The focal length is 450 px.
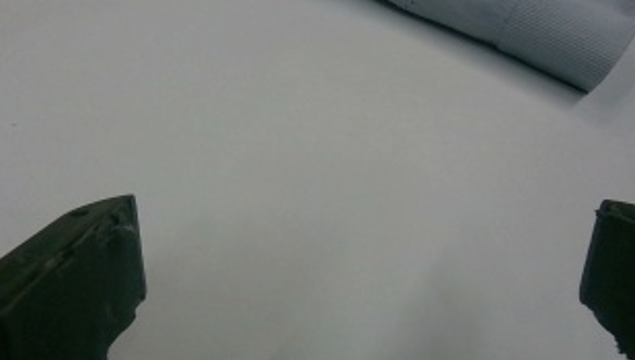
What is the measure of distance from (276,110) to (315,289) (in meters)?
0.091

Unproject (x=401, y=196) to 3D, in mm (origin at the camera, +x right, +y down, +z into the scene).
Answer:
(34, 7, 181)

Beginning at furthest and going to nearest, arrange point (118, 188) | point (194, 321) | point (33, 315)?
point (118, 188)
point (194, 321)
point (33, 315)

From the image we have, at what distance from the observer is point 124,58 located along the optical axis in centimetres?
22.2

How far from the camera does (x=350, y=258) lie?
161 mm

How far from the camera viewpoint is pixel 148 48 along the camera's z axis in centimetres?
22.9

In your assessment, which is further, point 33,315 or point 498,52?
point 498,52

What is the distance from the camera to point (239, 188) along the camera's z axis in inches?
6.98

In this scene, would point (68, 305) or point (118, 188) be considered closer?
point (68, 305)

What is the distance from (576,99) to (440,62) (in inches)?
2.85

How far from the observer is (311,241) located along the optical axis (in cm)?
16.4

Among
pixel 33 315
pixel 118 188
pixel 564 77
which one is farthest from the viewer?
pixel 564 77

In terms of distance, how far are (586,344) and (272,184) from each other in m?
0.126

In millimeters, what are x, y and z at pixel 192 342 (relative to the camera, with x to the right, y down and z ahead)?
(-39, 51, 137)

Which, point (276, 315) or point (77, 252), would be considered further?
point (276, 315)

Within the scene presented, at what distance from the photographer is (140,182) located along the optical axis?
175 mm

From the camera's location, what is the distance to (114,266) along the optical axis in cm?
7.9

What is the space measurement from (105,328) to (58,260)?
1.7 cm

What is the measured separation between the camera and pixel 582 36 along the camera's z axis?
222mm

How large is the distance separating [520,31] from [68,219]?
232 millimetres

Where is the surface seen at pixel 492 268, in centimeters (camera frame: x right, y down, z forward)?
(6.5, 3.3, 16.3)

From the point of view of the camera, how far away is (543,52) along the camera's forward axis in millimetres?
234
